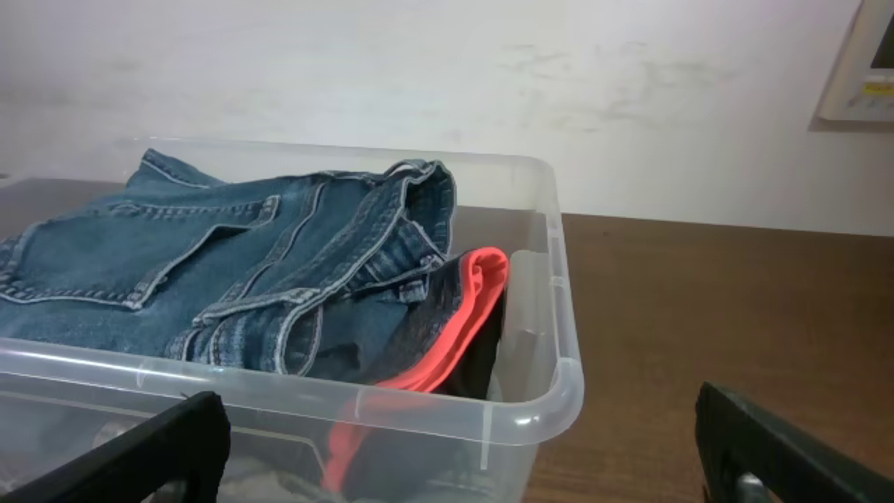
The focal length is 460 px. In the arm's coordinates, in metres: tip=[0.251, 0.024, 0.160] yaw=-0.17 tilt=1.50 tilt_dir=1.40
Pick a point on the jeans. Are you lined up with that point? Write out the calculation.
Jeans: at (210, 266)
Going straight down, the gripper lands: below the picture
Gap right in the picture ≈ -0.135 m
Gap up in the picture ≈ 0.158 m
Picture right, in the arm's axes = (cos(yaw), sin(yaw)) = (cos(-0.17), sin(-0.17)) = (0.986, -0.169)
Picture up, in the arm's axes = (-sin(yaw), cos(yaw)) = (0.169, 0.986)
Move = gap right × picture right + gap up × picture up = -0.135 × (0.986, -0.169) + 0.158 × (0.169, 0.986) = (-0.106, 0.179) m
Target = tip + move = (0.251, 0.024) + (-0.106, 0.179) = (0.145, 0.203) m
Distance to move = √((-0.106)² + 0.179²) = 0.208 m
Lined up (within 0.02 m)? 0.208 ≥ 0.02, so no
